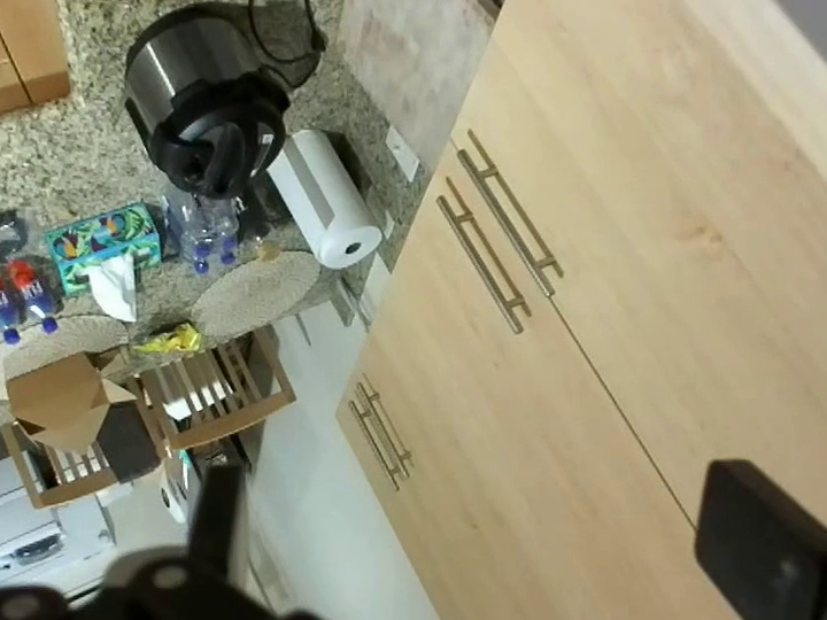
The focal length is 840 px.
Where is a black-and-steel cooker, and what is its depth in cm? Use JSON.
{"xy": [206, 105], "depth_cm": 133.5}
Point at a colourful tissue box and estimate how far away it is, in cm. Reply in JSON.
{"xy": [102, 240], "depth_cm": 179.0}
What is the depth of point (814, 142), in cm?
57.1
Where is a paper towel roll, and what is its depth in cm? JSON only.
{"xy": [322, 196], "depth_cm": 178.6}
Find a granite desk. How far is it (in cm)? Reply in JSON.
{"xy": [41, 150], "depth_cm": 155.4}
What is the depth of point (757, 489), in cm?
14.3
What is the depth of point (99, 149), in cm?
161.0
